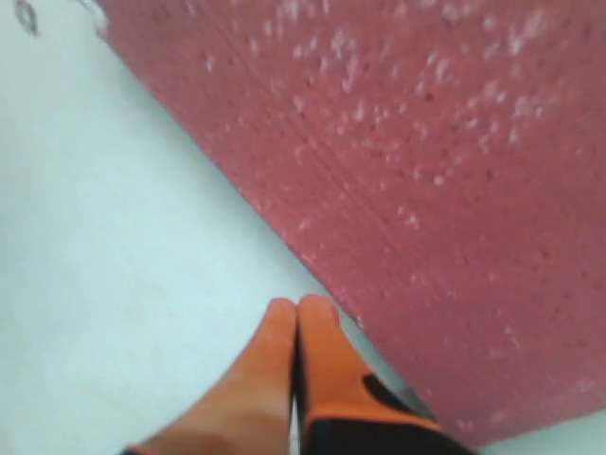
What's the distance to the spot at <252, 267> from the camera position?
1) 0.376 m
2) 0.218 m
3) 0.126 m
2
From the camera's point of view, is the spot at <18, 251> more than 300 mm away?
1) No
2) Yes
1
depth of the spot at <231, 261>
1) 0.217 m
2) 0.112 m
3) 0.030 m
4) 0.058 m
1
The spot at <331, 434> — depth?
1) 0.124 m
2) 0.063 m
2
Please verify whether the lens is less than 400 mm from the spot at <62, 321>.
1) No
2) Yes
2
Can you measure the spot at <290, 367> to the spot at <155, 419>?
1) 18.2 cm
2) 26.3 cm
1
